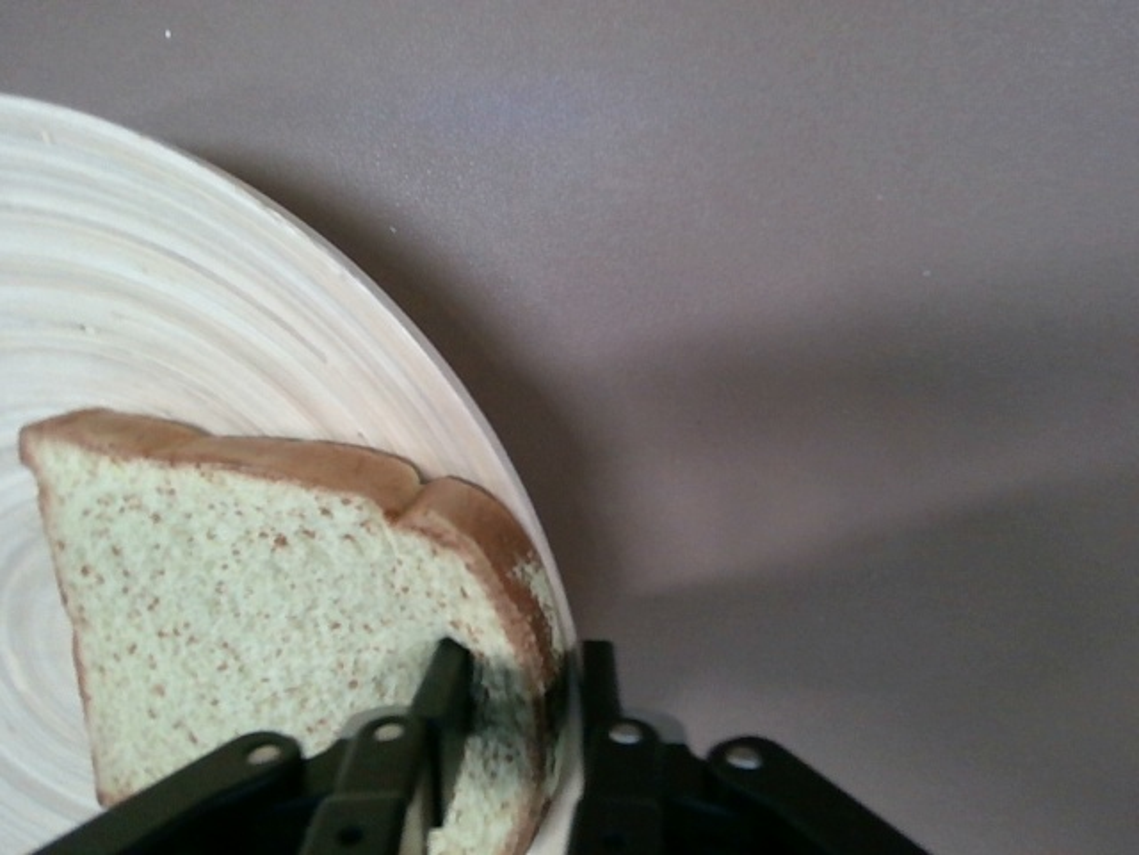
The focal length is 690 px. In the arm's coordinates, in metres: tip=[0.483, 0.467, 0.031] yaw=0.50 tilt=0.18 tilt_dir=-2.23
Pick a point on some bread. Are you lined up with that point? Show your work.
Bread: at (255, 583)
Spot straight below the gripper: (528, 681)
Error right in the image: about -0.053 m
Error up in the image: about 0.031 m
Image right, in the arm's axes = (cos(yaw), sin(yaw)) = (cos(0.50), sin(0.50)) = (0.878, 0.479)
Image up, in the arm's axes = (-sin(yaw), cos(yaw)) = (-0.479, 0.878)
Move = error right * image right + error up * image up = -0.053 * (0.878, 0.479) + 0.031 * (-0.479, 0.878) = (-0.061, 0.002) m
Target = tip + move = (0.483, 0.467) + (-0.061, 0.002) = (0.422, 0.469) m
Length of the move = sqrt((-0.061)^2 + 0.002^2) = 0.061 m
Lined up (within 0.02 m)? 0.061 >= 0.02, so no
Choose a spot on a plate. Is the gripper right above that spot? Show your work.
Plate: at (164, 293)
Spot straight below the gripper: (528, 681)
Error right in the image: about -0.076 m
Error up in the image: about 0.092 m
Image right, in the arm's axes = (cos(yaw), sin(yaw)) = (cos(0.50), sin(0.50)) = (0.878, 0.479)
Image up, in the arm's axes = (-sin(yaw), cos(yaw)) = (-0.479, 0.878)
Move = error right * image right + error up * image up = -0.076 * (0.878, 0.479) + 0.092 * (-0.479, 0.878) = (-0.111, 0.044) m
Target = tip + move = (0.483, 0.467) + (-0.111, 0.044) = (0.372, 0.511) m
Length of the move = sqrt((-0.111)^2 + 0.044^2) = 0.119 m
Lined up (within 0.02 m)? 0.119 >= 0.02, so no
